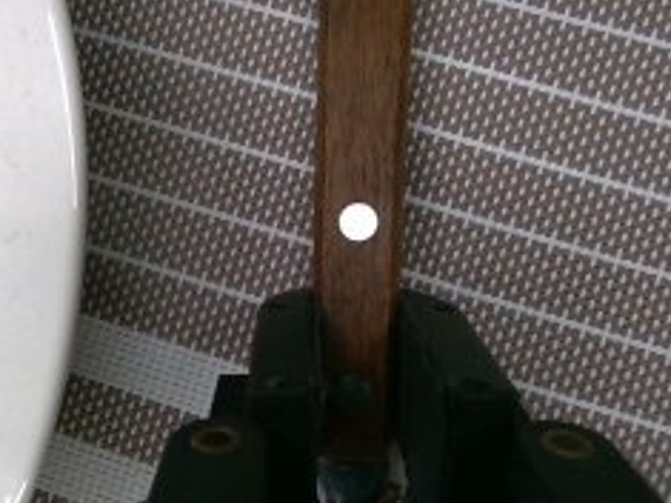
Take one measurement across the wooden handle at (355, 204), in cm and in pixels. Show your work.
Physical size: about 1.2 cm
Edge pixels: (315, 204), (400, 206)
Size in the image = sqrt((400 - 315)^2 + (206 - 204)^2) = 85 px
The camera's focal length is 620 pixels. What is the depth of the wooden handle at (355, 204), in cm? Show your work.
Depth = focal length * physical size / size in the image = 620 * 1.2 / 85 = 8.8 cm
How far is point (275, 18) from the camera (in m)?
0.12
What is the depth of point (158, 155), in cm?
11.7
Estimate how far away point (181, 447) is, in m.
0.07
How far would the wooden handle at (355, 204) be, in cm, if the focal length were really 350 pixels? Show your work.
Depth = focal length * physical size / size in the image = 350 * 1.2 / 85 = 4.9 cm
